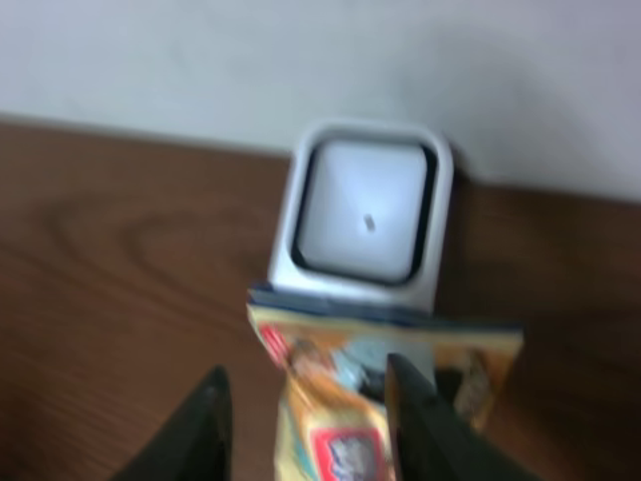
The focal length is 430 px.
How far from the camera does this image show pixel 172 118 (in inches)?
14.52

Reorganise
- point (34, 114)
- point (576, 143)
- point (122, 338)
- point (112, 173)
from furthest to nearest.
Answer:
point (34, 114) → point (112, 173) → point (122, 338) → point (576, 143)

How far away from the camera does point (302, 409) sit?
7.53 inches

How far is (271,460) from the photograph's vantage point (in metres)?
0.26

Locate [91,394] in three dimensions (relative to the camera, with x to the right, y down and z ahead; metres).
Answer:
(-0.158, 0.107, 0.289)

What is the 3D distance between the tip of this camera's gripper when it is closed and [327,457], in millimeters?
109

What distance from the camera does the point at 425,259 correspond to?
0.23 metres

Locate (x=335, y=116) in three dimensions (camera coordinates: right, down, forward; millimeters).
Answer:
(11, -88, 311)

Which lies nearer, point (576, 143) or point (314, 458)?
point (314, 458)

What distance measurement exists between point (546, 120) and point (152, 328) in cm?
29.4

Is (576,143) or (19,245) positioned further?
(19,245)

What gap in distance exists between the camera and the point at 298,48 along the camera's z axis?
26.8 centimetres

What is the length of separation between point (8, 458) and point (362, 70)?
13.47 inches

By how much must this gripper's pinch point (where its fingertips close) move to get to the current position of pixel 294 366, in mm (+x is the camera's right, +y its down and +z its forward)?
(-6, 22, 100)

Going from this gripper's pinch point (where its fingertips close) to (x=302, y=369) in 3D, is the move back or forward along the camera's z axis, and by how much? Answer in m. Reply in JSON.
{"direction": "forward", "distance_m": 0.098}

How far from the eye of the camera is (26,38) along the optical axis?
1.077 ft

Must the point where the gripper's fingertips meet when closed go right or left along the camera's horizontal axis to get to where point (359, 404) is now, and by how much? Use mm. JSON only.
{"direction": "right", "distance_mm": 22}

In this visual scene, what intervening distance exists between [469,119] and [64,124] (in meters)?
0.39

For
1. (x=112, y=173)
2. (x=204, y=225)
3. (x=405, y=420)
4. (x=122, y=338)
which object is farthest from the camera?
(x=112, y=173)

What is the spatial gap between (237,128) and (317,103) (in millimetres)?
85

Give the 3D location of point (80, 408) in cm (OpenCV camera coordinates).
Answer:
(-16.4, 11.5, 28.5)

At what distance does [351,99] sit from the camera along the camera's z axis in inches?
11.53

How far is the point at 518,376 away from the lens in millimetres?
265

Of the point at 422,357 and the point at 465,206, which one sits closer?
the point at 422,357

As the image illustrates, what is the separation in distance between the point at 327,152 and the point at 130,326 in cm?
19.3

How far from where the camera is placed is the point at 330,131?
0.26 m

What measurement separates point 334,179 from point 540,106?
0.13m
